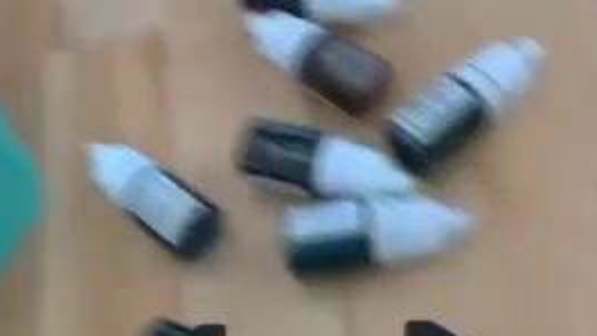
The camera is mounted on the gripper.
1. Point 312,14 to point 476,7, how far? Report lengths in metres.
roughly 0.051 m
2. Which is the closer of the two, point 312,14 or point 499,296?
That would be point 499,296.
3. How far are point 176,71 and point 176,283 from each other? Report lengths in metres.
Straight line: 0.075 m.
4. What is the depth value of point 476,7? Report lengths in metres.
Somewhere near 0.234 m.
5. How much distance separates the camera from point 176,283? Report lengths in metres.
0.209 m.
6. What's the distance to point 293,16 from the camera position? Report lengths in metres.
That's 0.233 m.
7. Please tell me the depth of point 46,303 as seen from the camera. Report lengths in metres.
The camera is 0.214 m from point 46,303.
